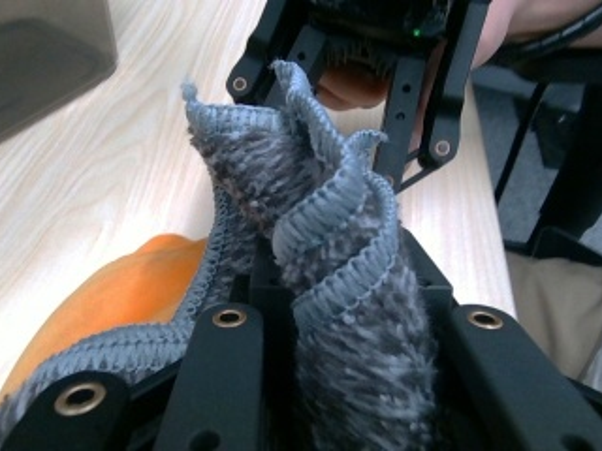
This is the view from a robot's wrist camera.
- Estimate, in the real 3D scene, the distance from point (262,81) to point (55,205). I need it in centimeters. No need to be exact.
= 16
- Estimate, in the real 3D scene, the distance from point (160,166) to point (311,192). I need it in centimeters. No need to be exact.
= 20
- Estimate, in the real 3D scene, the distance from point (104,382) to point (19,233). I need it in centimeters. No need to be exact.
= 21
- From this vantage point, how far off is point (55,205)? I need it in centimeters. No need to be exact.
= 23
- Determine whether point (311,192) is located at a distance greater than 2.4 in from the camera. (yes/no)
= Yes.
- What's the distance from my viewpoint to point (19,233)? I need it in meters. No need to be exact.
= 0.22
